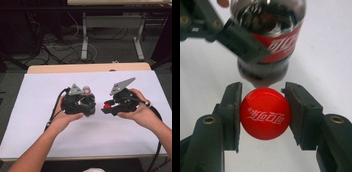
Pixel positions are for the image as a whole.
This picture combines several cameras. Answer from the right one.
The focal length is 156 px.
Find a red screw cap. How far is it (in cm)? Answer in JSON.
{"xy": [264, 119], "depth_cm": 8.7}
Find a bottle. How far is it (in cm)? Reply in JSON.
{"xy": [269, 36], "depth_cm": 11.5}
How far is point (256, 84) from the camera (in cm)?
18.5
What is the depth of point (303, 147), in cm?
7.9
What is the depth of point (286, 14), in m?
0.108
